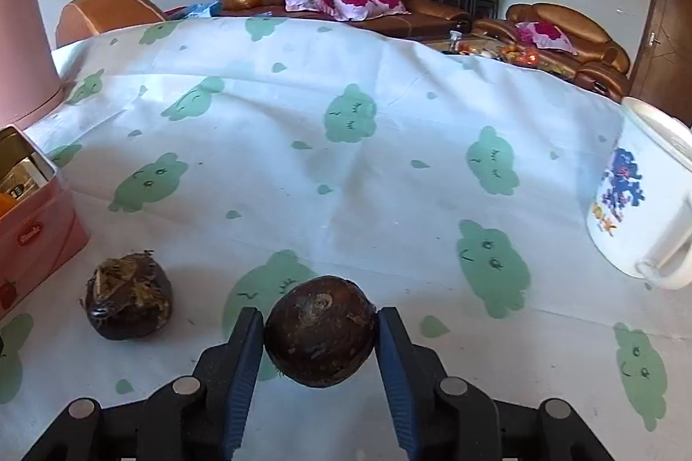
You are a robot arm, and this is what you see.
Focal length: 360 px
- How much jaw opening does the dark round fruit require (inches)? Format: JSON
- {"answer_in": 1.5}
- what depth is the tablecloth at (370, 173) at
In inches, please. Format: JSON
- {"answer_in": 9.2}
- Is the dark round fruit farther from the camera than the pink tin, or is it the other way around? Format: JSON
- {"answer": "pink tin"}
